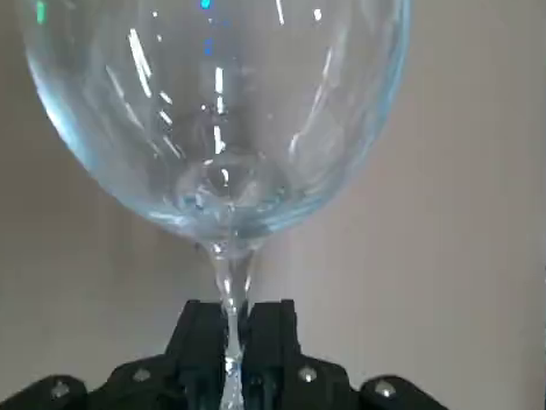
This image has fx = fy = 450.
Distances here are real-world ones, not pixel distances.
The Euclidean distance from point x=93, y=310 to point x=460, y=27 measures 40.7 centimeters.
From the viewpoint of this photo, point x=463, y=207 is 40.5 centimeters away.
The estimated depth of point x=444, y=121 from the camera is 40.5 centimeters.
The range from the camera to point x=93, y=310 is 36.4 centimeters.
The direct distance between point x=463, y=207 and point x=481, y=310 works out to 9.2 centimeters.
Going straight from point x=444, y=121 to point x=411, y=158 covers 4.7 centimeters.
